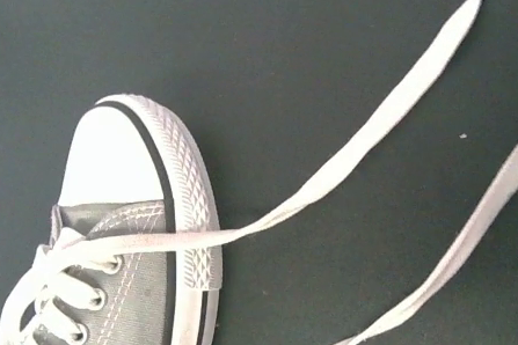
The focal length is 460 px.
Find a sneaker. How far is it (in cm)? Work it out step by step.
Position in the image: (116, 320)
Opposite edges: (28, 272), (212, 335)
Size in pixels = √((212 - 28)² + (335 - 272)²) = 194 px
Actual size ≈ 8.2 cm
Distance = focal length · actual size / size in pixels = 460 · 8.2 / 194 = 19.4 cm
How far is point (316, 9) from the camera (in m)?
0.203
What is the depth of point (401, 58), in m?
0.180
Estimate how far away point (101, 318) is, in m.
0.190
